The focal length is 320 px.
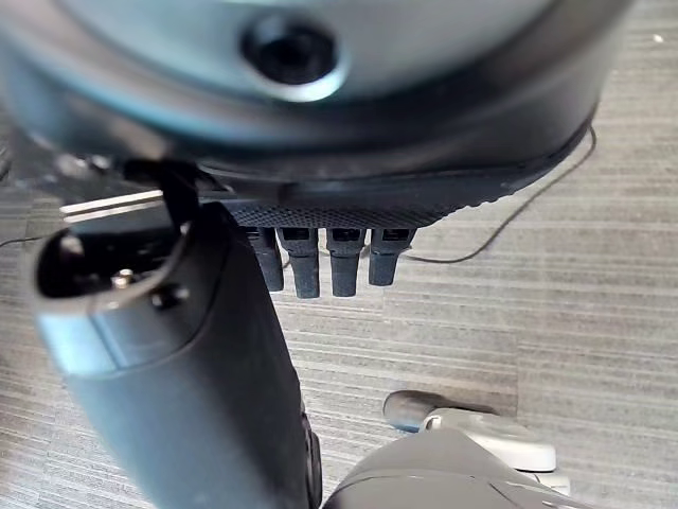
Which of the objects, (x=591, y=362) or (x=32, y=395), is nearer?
(x=591, y=362)

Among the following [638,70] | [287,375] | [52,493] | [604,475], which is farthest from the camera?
[52,493]

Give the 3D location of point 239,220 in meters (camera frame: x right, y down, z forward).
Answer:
(-0.021, -0.010, 0.067)

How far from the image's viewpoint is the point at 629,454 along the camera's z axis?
49.3cm

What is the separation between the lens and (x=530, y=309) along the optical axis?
1.812 ft

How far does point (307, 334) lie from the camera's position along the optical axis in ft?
2.116

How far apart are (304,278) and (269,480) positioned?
0.087 meters

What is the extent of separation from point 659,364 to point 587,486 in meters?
0.224

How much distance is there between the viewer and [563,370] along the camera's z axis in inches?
20.74

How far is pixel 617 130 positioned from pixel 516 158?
2.414 ft

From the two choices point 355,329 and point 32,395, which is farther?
point 32,395

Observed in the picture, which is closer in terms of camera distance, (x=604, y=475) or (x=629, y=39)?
(x=604, y=475)

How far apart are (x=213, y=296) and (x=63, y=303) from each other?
17 mm

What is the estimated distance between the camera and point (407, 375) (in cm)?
57.9

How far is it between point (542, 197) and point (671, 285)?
0.783 feet

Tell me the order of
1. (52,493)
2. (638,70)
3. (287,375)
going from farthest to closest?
(52,493) > (638,70) > (287,375)

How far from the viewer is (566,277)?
54.8 centimetres

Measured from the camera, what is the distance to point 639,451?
0.490m

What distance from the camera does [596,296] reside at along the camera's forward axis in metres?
0.533

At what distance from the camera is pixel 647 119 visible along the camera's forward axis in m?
0.564

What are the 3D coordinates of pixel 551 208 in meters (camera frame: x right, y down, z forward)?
(0.381, -0.102, 0.571)

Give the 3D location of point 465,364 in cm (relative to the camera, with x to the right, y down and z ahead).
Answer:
(22.4, 17.3, 56.2)
